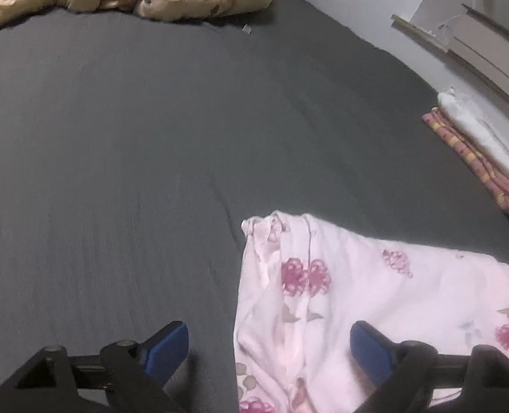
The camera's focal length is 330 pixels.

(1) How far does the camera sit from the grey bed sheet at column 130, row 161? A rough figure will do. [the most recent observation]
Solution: 27cm
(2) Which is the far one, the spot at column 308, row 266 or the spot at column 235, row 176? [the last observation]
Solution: The spot at column 235, row 176
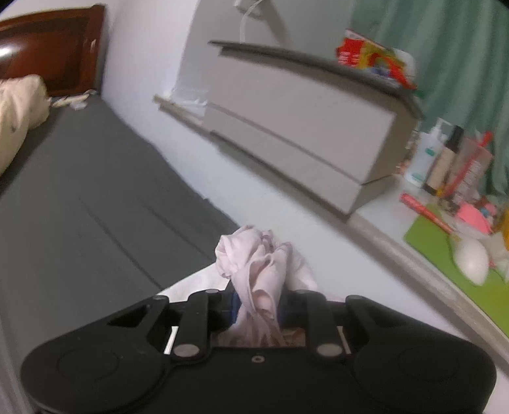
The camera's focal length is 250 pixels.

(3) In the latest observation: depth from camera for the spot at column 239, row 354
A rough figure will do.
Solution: 6cm
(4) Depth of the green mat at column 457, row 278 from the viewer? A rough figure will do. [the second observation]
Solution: 20cm
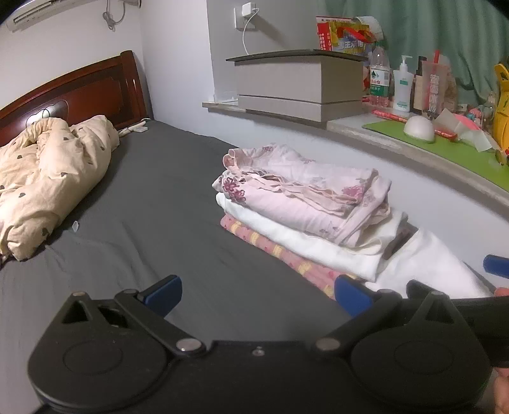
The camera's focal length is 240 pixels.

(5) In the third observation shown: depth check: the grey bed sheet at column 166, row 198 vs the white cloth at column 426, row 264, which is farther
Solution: The grey bed sheet
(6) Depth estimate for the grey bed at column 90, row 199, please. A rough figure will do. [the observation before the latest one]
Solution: 38cm
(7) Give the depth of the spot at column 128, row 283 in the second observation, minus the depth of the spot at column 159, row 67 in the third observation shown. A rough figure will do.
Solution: -86cm
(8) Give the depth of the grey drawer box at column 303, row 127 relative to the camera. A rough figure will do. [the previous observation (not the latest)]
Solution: 27cm
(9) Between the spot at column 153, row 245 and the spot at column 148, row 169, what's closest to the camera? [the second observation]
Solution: The spot at column 153, row 245
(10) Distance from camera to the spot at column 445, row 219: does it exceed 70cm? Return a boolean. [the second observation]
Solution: False
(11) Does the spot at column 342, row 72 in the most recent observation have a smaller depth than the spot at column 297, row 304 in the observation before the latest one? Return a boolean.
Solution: False
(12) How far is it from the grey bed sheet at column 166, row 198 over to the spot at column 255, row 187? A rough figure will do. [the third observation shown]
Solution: 31cm
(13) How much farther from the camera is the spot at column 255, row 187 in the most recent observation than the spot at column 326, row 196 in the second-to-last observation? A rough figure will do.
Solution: 6cm
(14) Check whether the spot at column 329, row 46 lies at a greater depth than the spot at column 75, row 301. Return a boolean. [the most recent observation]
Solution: True
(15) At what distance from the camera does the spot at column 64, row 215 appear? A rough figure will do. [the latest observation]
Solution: 49cm
